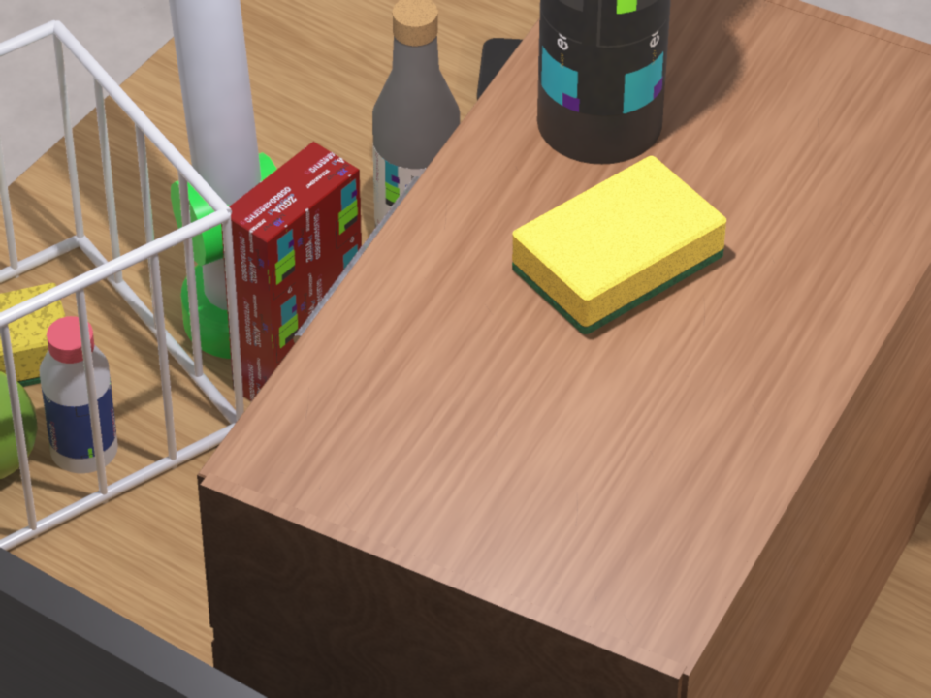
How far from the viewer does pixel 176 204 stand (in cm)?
222.2

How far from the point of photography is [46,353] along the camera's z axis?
7.353ft

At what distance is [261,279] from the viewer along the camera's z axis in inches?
84.47

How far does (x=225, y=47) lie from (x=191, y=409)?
0.27 meters

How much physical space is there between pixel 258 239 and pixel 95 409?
5.97 inches

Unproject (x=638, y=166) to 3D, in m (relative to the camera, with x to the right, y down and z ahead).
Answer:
(0.101, -0.106, 1.918)

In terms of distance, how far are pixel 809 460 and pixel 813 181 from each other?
219 mm

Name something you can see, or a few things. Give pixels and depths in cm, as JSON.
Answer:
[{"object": "bottle", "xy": [74, 398], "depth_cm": 215.2}]

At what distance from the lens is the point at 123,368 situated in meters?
2.27

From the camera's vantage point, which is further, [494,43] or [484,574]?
[494,43]

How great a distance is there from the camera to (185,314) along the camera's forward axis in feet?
7.45

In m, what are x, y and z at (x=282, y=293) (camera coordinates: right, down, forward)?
(-0.120, -0.037, 2.161)

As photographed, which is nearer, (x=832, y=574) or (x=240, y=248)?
(x=832, y=574)

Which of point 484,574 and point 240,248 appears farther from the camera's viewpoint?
point 240,248

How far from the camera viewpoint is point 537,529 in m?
1.77

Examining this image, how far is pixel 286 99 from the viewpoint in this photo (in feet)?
8.06

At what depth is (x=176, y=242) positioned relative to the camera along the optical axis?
81.18 inches

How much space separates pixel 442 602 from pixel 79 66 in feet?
6.22
